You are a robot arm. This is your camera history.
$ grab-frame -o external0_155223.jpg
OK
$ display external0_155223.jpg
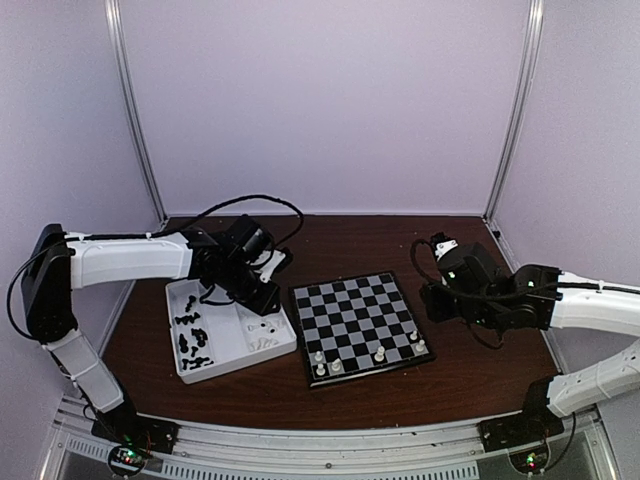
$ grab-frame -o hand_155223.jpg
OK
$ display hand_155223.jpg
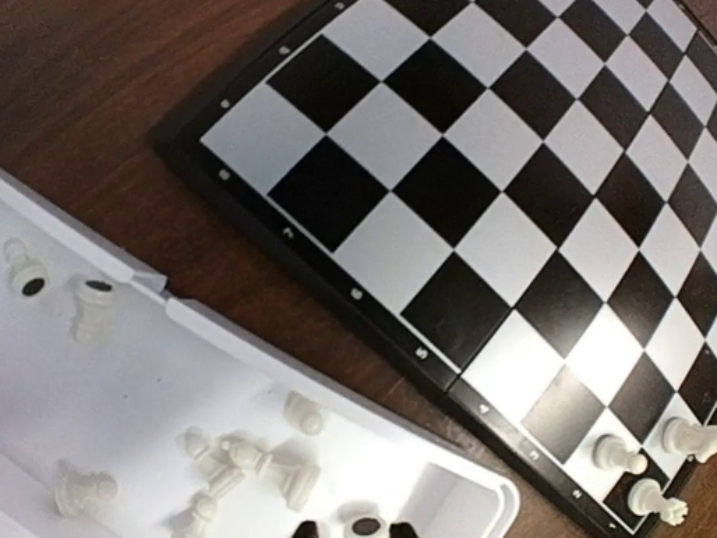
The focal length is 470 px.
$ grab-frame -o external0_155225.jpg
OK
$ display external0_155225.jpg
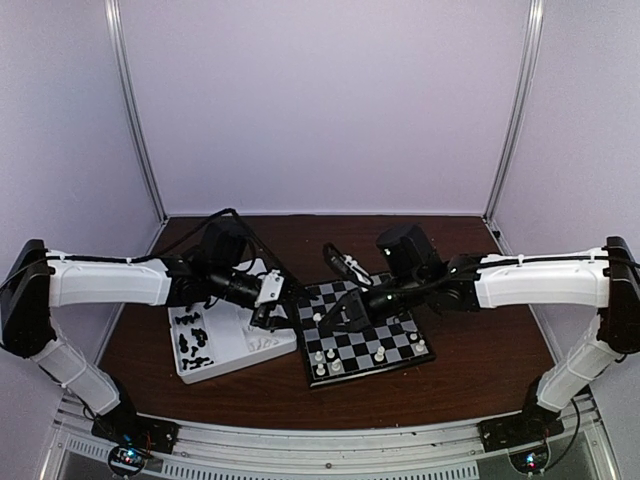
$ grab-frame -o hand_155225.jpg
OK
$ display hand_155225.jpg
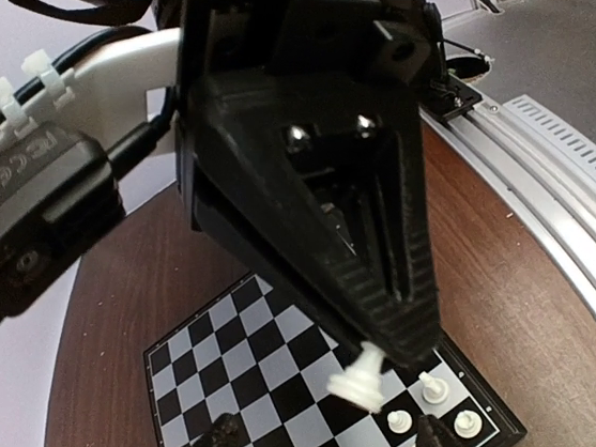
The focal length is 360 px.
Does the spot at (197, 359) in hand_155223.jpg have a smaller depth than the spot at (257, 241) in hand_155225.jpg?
nope

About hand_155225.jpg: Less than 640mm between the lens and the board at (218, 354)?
yep

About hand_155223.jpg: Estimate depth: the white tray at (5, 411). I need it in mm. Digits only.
150

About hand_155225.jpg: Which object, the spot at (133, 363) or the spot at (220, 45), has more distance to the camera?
spot at (133, 363)

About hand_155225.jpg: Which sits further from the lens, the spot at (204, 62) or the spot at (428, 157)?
spot at (428, 157)

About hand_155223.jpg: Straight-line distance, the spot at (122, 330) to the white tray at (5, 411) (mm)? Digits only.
67

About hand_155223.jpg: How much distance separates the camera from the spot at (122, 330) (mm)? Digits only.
161

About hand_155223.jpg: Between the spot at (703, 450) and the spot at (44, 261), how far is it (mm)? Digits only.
288

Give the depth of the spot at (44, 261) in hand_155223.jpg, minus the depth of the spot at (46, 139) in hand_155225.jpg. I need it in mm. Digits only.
86

